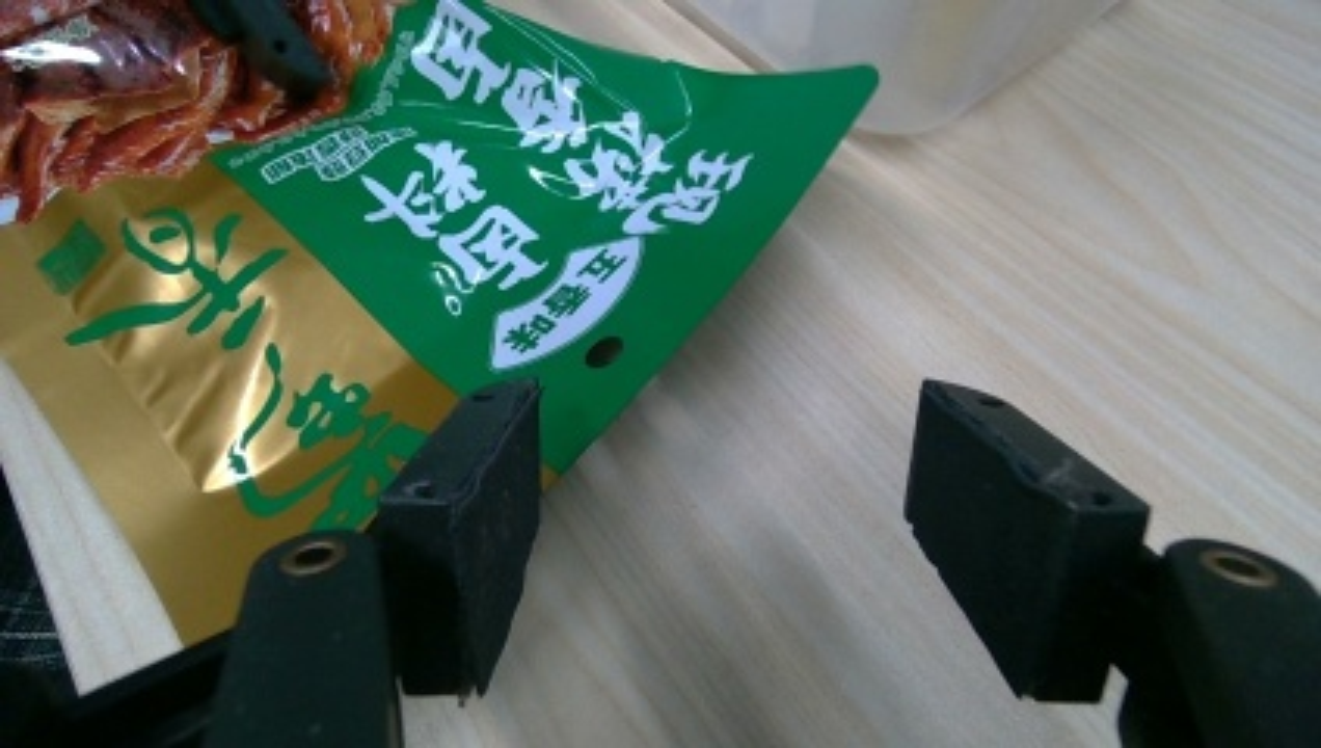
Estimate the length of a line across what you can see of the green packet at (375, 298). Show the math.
Real size ≈ 17.3 cm
Opposite edges: (80, 461), (782, 76)
Size in pixels = sqrt((782 - 80)^2 + (461 - 76)^2) = 801 px
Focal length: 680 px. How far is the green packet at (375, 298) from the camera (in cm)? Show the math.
Depth = focal length * real size / size in pixels = 680 * 17.3 / 801 = 14.7 cm
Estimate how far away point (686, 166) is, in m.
0.158
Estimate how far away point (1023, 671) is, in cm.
7.4
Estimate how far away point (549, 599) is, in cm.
12.3
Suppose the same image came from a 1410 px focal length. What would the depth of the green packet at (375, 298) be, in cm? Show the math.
Depth = focal length * real size / size in pixels = 1410 * 17.3 / 801 = 30.5 cm
